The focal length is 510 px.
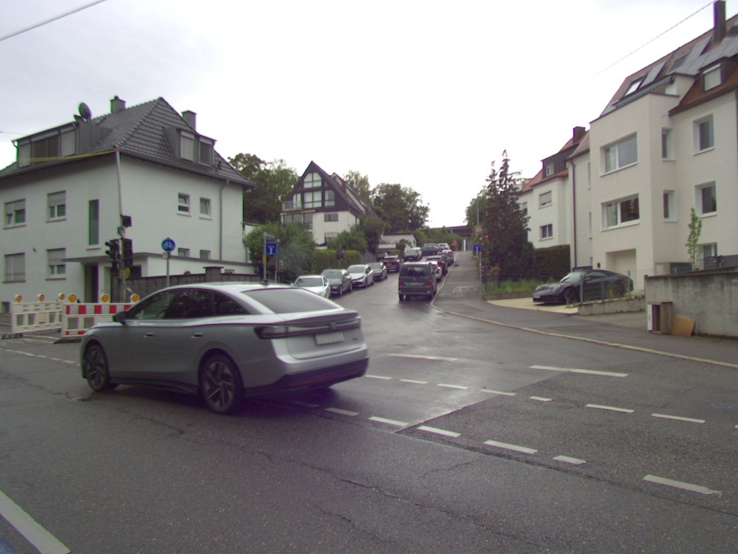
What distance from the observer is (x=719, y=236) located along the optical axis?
22.5 meters

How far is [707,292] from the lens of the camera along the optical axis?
12005mm

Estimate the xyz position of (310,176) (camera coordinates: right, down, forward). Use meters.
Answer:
(-7.95, -13.36, 70.52)

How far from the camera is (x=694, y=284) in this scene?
12358 millimetres

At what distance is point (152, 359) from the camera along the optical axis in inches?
263

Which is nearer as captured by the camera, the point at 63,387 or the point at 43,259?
the point at 63,387

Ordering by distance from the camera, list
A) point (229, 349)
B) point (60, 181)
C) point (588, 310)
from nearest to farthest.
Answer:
point (229, 349), point (588, 310), point (60, 181)

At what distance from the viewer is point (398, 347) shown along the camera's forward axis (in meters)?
5.74

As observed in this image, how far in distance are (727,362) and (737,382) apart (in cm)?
155

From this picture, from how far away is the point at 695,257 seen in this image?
21181 millimetres

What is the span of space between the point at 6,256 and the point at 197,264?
13.8 meters

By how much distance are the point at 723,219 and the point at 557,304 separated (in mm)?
8560

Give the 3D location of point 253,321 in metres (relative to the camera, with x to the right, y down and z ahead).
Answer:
(-1.27, 0.48, 5.70)

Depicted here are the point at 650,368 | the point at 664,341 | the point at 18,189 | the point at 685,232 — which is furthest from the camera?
the point at 18,189

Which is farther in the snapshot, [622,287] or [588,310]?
[622,287]

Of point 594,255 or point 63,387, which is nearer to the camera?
point 63,387

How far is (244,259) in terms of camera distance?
31.6 m

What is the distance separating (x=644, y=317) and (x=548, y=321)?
3070 mm

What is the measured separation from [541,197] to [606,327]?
3314cm

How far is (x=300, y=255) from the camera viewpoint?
27.8m

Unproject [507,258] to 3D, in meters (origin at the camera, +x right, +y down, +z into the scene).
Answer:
(8.37, -1.07, 30.55)

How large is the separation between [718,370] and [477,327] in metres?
8.63

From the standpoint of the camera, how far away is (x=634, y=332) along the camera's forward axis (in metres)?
13.2
